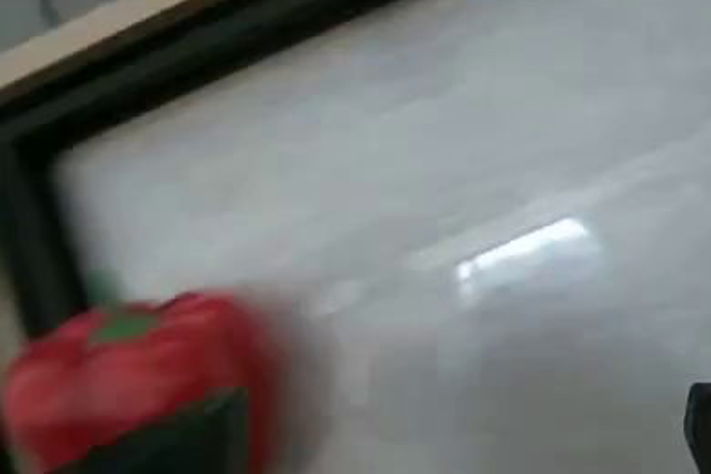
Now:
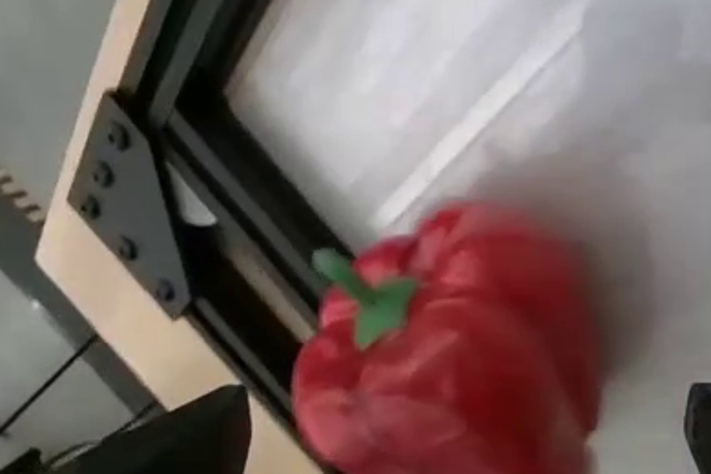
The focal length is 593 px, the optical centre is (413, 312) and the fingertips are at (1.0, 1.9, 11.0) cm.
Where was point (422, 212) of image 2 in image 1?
[182, 293]
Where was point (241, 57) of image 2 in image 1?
[85, 142]
